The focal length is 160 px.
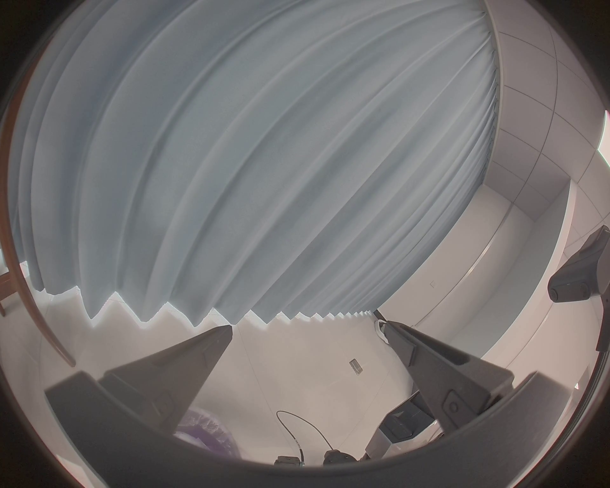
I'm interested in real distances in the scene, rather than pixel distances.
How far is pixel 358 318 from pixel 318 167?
178.5 cm

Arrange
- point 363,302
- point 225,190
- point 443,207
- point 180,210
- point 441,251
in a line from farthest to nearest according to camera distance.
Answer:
1. point 441,251
2. point 363,302
3. point 443,207
4. point 225,190
5. point 180,210

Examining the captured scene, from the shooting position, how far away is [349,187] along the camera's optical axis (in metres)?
0.49

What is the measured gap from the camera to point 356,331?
146.8 centimetres

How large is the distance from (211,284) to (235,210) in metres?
0.25

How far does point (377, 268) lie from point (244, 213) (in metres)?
1.06

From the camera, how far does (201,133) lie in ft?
0.79

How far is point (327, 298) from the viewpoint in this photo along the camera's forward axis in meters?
1.06

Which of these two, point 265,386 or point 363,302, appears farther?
point 363,302

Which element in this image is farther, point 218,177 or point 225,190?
point 225,190

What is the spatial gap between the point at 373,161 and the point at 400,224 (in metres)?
0.56

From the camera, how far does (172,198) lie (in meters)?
0.28

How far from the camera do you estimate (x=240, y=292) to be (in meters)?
0.61

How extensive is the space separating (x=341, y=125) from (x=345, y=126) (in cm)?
1.0

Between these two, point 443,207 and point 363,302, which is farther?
point 363,302

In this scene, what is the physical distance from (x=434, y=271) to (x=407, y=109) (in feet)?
7.36

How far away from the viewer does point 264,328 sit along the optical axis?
810 mm

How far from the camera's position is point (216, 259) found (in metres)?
0.44

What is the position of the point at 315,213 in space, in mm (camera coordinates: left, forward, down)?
(-33, 514, -99)

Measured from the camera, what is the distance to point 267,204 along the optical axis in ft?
1.30

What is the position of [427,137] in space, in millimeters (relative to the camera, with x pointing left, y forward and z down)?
(-528, 531, -465)

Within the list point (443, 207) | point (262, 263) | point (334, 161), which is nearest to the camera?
point (334, 161)

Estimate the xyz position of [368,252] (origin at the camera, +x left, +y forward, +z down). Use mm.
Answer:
(-350, 882, 42)
